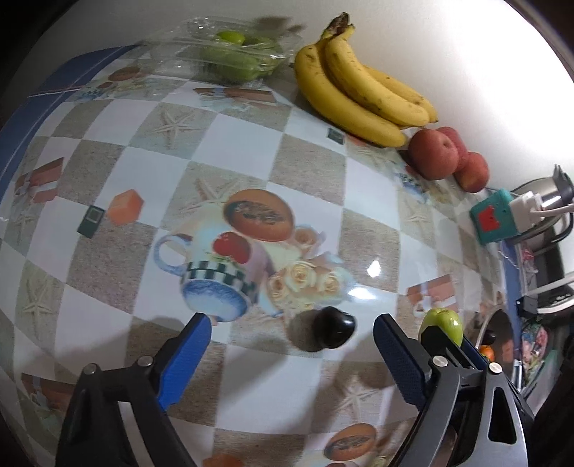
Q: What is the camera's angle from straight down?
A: 27°.
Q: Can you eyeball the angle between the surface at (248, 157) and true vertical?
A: 90°.
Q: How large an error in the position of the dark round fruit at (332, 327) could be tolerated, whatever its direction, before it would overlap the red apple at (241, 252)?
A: 58 millimetres.
